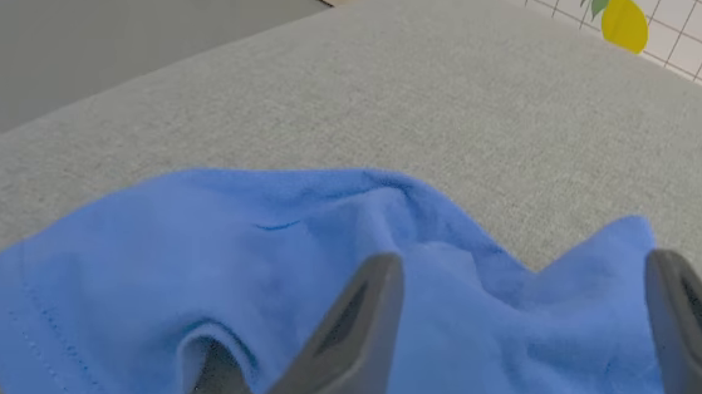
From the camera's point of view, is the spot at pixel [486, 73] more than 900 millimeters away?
Nope.
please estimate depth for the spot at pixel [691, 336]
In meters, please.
0.079 meters.
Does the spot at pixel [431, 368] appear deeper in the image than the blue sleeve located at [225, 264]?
Nope.
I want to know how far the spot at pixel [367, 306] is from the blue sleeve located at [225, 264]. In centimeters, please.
11.5 centimeters.
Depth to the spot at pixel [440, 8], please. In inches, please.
17.4 inches.
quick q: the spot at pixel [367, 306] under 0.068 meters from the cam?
Nope.
